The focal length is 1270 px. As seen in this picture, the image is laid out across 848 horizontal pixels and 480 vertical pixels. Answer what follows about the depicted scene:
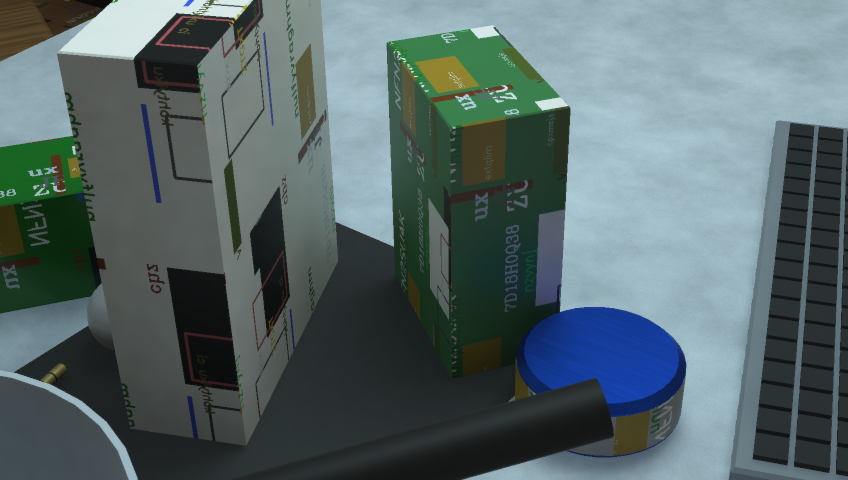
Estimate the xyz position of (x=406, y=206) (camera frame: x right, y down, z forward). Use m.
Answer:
(-0.010, -0.018, 0.695)

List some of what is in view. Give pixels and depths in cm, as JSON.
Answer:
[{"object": "can", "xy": [621, 368], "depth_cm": 62.4}]

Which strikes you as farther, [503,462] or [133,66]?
[133,66]

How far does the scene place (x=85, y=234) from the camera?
71.9 cm

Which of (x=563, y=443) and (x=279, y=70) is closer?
(x=563, y=443)

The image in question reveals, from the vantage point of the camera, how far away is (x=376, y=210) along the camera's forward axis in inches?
32.12

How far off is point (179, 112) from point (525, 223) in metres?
0.190

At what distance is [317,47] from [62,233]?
0.596 ft

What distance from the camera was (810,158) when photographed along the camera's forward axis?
2.715 feet

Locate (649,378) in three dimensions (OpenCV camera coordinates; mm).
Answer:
(110, 68, 617)

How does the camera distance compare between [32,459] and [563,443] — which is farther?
[32,459]

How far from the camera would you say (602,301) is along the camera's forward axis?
73.0 centimetres

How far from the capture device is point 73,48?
0.530 metres

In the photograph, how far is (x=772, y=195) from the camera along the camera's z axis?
31.34 inches

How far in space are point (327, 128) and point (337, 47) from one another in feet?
1.062

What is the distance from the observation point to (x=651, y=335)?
64.5 cm

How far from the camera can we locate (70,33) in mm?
1054

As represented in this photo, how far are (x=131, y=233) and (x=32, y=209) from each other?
154mm
